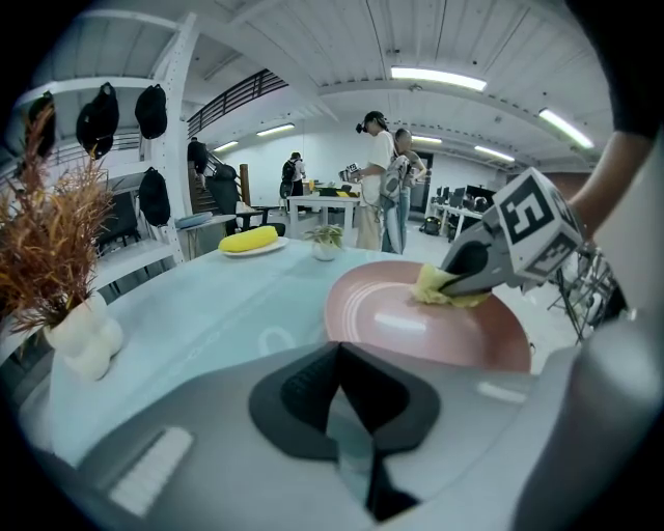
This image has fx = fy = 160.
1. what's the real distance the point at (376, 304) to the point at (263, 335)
That's roughly 0.153 meters.
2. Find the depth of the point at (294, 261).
It's roughly 0.340 meters from the lens.
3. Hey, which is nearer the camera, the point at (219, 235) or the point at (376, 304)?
Going with the point at (376, 304).
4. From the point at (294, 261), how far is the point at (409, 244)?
Just about 3.140 meters.
